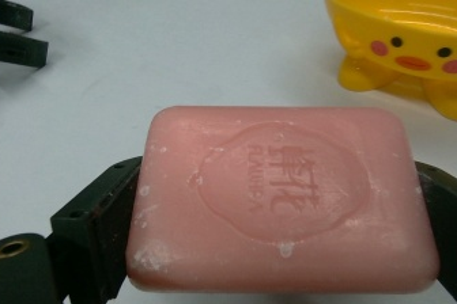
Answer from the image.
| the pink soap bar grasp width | 4.8 cm |
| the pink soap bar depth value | 7.0 cm |
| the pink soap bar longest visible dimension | 7.1 cm |
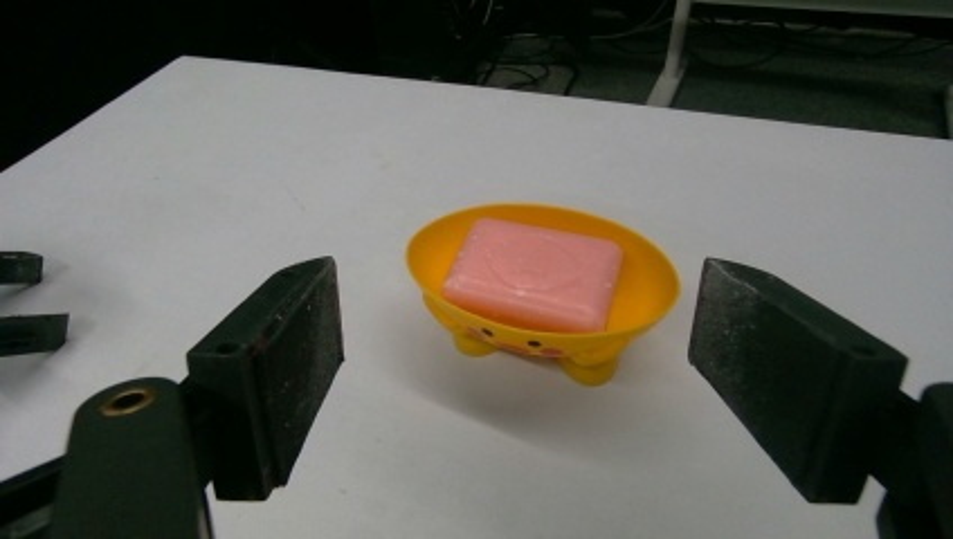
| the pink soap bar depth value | 22.3 cm |
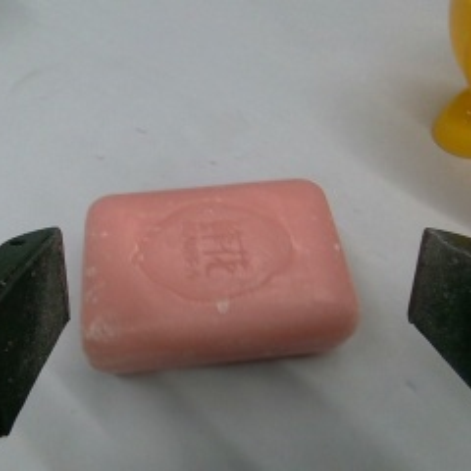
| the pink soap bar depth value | 11.8 cm |
